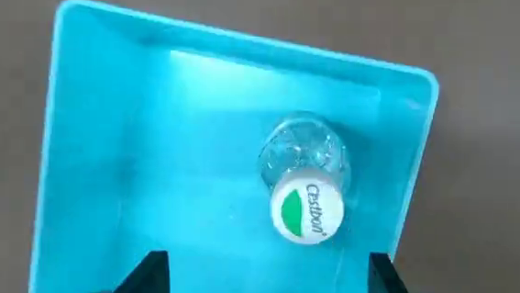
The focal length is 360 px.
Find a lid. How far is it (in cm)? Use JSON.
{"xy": [307, 200], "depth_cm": 14.8}
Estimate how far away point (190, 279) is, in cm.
35.0
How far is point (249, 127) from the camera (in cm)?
32.7
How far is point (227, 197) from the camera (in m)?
0.337
